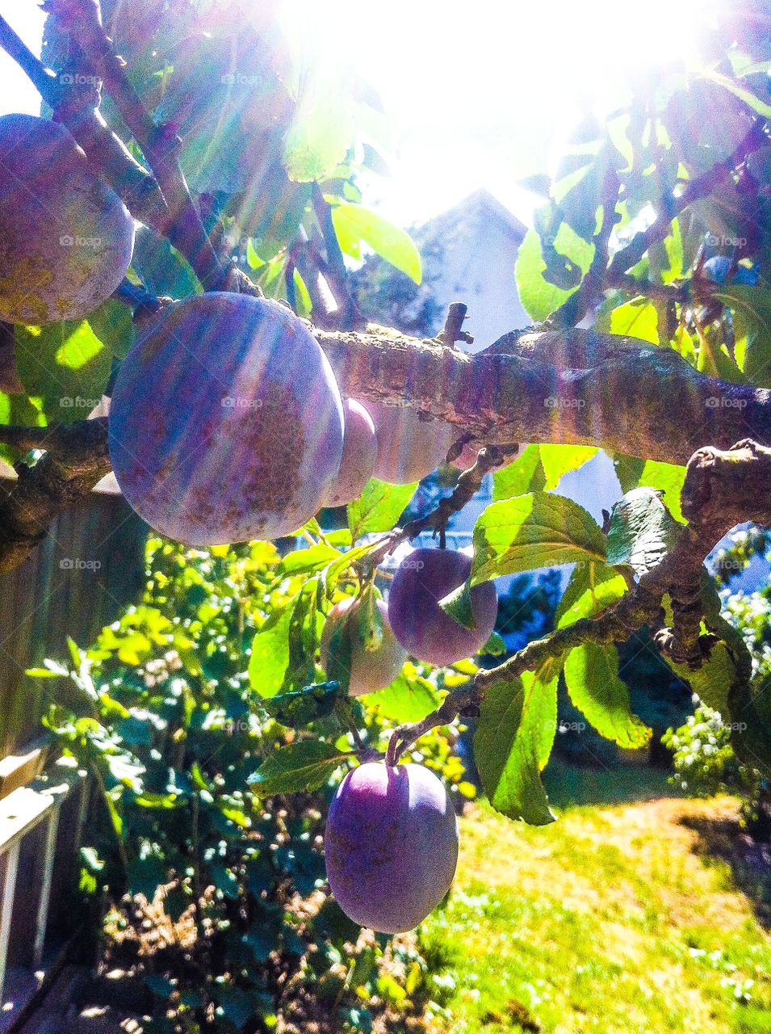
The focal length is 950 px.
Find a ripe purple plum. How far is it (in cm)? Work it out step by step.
Position in the image: (225, 422)
Endpoints: (217, 544), (233, 294)
Size in pixels = sqrt((233 - 217)**2 + (544 - 294)**2) = 251 px
Real size ~ 5.6 cm
Depth = focal length * real size / size in pixels = 950 * 5.6 / 251 = 21.2 cm
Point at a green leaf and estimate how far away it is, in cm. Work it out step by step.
Position in the image: (517, 746)
Endpoints: (515, 818), (525, 672)
Size in pixels = sqrt((525 - 515)**2 + (818 - 672)**2) = 146 px
Real size ~ 4.3 cm
Depth = focal length * real size / size in pixels = 950 * 4.3 / 146 = 28.0 cm
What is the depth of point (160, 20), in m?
0.280
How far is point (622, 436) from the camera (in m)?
0.233
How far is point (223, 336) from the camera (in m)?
0.213
